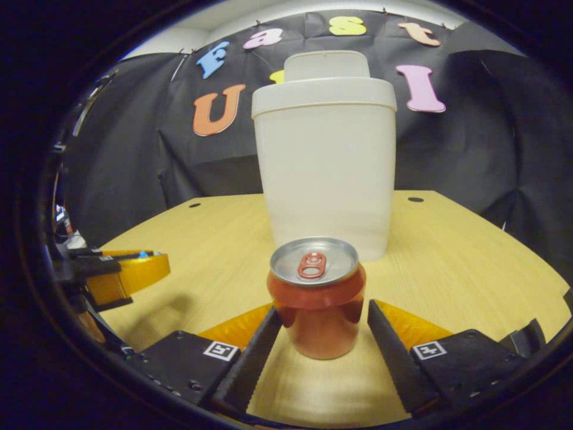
Question: How far into the scene is the spot at (274,113), counting from the camera? Answer in inches. Round it. Say it as you would aloud.
Answer: Eight inches

Question: What is the depth value of the spot at (206,199)? Answer in inches. Round it. Say it as you would aloud.
Answer: Thirty-five inches

Question: how far between the spot at (459,318) and the spot at (330,315)
Answer in inches. Round it. Say it as you would aloud.
Answer: Seven inches

